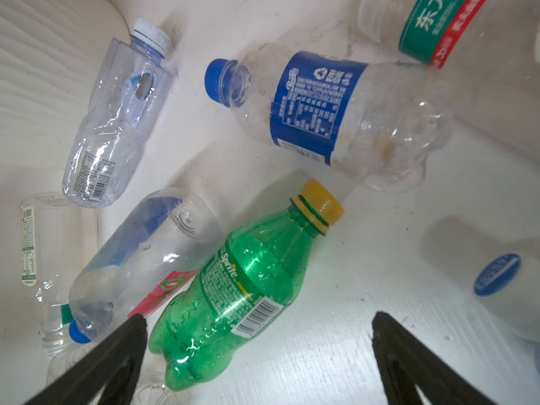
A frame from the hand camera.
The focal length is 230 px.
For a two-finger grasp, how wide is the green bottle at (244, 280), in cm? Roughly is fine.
approx. 6 cm
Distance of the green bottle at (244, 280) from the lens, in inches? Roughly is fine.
approx. 5 in
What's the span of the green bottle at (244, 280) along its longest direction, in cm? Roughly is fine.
approx. 16 cm
